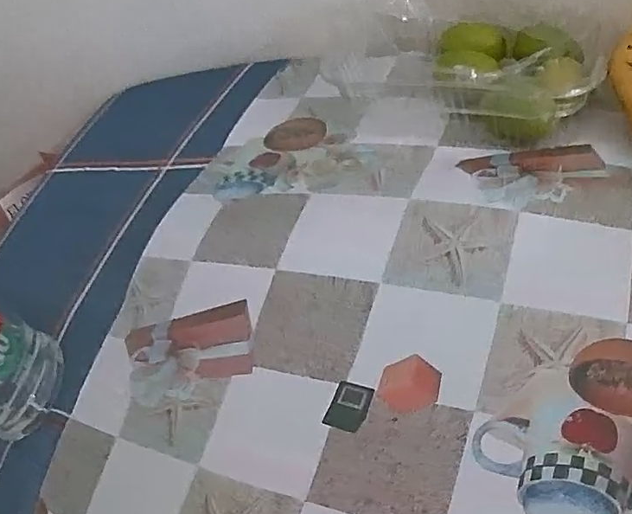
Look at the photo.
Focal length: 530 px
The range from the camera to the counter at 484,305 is 10.5 inches.
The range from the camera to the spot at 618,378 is 8.5 inches.
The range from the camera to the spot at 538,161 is 12.6 inches.
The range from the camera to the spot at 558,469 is 7.9 inches.
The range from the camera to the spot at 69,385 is 13.3 inches.
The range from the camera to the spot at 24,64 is 25.9 inches.
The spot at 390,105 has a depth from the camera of 16.1 inches.
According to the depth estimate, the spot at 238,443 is 10.4 inches from the camera.
